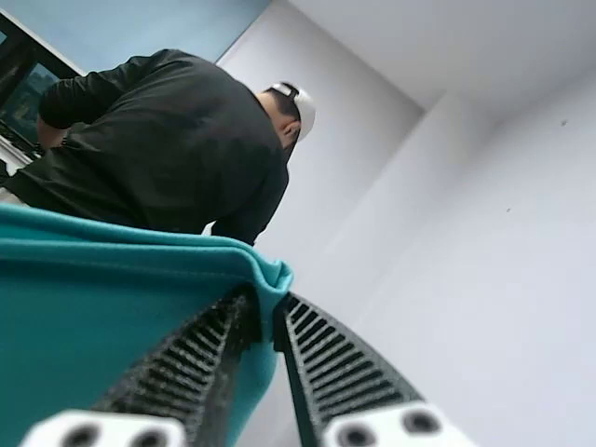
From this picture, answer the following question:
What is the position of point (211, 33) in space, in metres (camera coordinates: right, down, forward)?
(-0.477, -1.092, 2.521)

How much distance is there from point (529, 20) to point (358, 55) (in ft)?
3.305

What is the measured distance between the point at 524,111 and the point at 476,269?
1041 mm

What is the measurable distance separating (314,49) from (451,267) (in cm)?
161.2

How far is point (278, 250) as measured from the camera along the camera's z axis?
2.159m

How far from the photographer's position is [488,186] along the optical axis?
67.76 inches

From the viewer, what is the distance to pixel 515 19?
1.720 metres

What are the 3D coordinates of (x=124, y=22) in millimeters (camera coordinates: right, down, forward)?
(-985, -1145, 2491)

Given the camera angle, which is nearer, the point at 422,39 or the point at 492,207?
the point at 492,207

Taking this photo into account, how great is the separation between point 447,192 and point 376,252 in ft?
1.546

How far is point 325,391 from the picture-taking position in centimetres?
8.6

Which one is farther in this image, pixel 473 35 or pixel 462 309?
pixel 473 35

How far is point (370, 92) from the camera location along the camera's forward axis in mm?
2449

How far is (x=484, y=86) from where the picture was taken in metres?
2.055

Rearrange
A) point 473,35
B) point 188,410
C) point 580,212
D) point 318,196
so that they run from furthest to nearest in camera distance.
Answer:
point 318,196 > point 473,35 > point 580,212 > point 188,410

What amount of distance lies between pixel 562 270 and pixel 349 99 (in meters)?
1.649

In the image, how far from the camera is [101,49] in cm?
244.0

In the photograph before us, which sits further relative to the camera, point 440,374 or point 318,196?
point 318,196

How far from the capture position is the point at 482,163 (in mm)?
1952

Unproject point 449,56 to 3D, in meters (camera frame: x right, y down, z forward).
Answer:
(0.768, -0.790, 2.076)

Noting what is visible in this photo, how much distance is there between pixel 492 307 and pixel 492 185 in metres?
0.704

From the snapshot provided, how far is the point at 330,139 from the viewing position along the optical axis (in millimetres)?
2351

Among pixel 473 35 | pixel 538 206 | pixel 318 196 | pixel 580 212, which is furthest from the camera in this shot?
pixel 318 196
